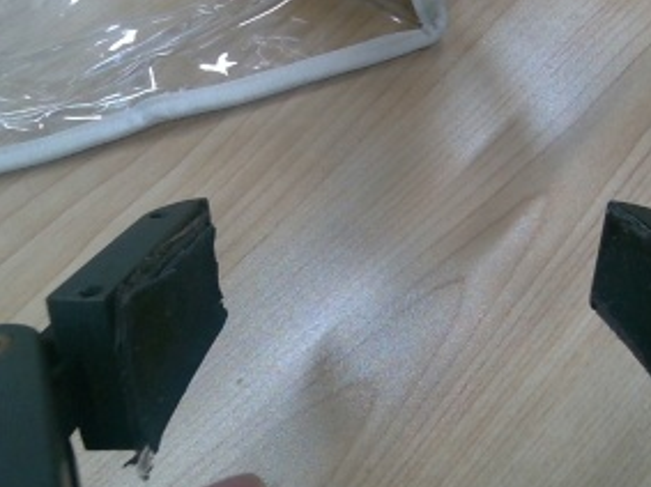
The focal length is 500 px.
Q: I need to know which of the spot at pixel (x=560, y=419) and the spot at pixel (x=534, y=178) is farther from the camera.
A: the spot at pixel (x=534, y=178)
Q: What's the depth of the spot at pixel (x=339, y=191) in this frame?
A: 16.0cm
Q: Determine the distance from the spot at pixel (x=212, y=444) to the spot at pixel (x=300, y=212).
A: 7.2cm
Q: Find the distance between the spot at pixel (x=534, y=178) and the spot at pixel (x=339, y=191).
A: 6.2cm
